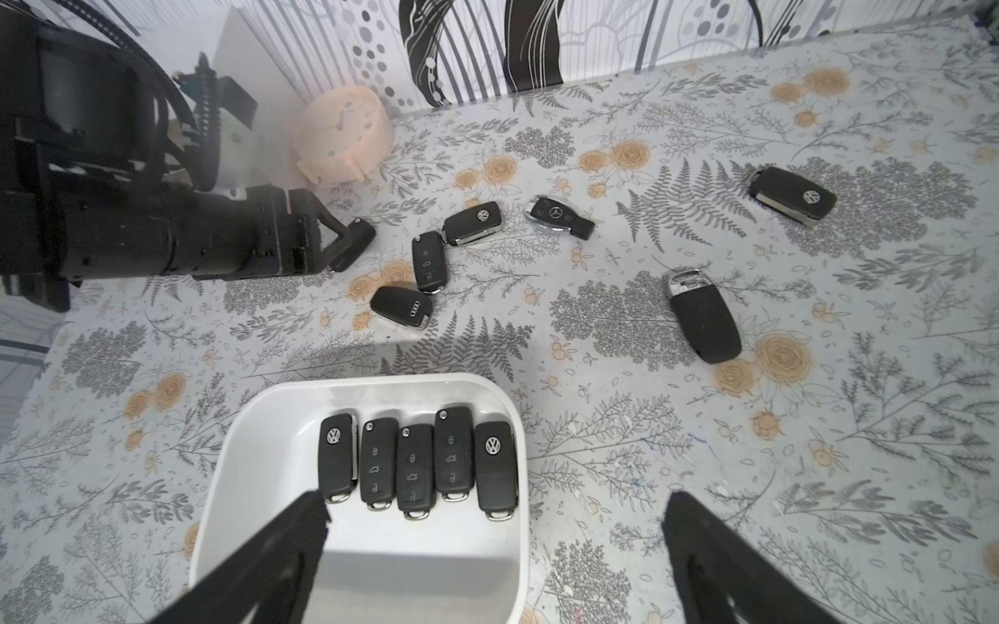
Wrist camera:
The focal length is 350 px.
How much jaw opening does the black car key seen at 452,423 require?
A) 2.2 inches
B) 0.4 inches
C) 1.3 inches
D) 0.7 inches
C) 1.3 inches
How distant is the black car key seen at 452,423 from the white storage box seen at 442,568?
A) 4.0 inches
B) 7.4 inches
A) 4.0 inches
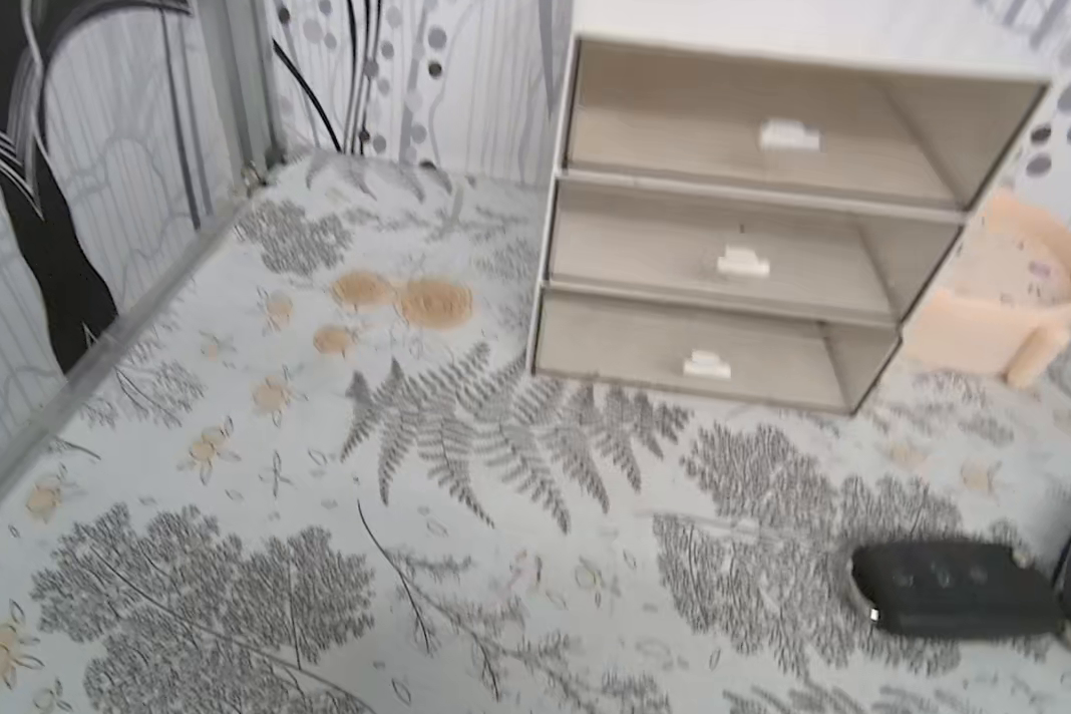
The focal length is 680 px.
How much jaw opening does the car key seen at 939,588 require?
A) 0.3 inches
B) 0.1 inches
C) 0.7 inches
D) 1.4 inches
D) 1.4 inches
